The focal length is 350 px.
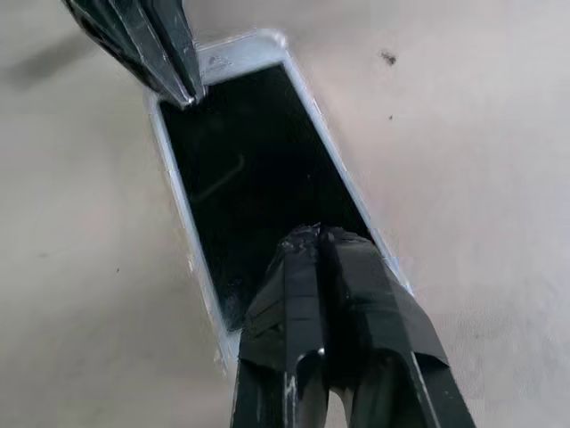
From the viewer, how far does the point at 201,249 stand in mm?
115

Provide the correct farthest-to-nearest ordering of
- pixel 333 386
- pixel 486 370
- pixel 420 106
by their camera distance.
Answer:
pixel 420 106, pixel 486 370, pixel 333 386

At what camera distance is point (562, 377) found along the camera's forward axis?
0.100 metres

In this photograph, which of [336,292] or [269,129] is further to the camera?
[269,129]

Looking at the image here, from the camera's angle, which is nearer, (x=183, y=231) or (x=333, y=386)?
(x=333, y=386)

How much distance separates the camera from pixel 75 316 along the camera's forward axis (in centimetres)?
11.3

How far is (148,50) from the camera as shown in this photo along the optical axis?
0.107m

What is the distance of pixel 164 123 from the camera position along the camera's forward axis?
13.0 cm

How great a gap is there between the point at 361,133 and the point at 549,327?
0.287 feet

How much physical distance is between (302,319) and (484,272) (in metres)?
0.082

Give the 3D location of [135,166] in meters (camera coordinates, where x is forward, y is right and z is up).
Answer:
(0.129, -0.053, 0.017)

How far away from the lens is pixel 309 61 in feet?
0.467

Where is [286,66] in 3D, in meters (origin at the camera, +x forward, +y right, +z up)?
(0.140, 0.002, 0.059)

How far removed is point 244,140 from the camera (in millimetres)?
127

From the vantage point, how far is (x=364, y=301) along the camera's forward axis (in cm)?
6.2

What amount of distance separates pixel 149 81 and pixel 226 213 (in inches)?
1.95

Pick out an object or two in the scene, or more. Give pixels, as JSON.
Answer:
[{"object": "screen", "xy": [249, 170]}]

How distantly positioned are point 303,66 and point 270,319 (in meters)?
0.112
